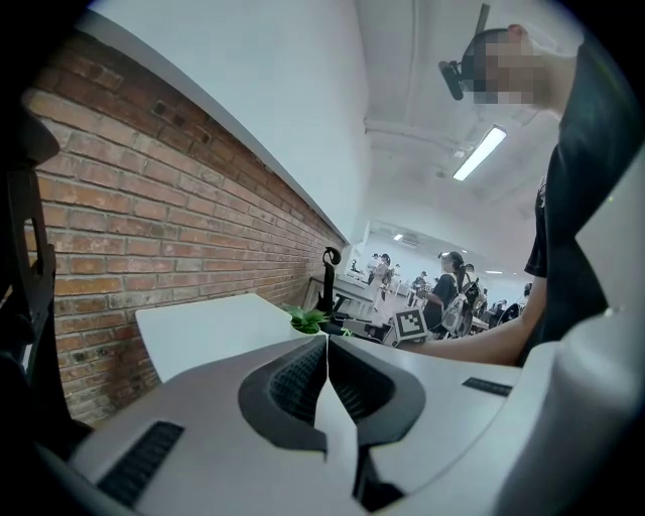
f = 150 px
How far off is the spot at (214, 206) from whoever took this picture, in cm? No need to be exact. 52 cm
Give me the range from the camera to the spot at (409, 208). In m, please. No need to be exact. 2.93 m
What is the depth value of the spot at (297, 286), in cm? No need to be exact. 162 cm
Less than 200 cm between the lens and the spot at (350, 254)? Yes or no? no
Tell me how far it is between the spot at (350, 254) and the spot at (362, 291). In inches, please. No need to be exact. 58 in
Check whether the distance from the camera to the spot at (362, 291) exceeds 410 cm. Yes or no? no
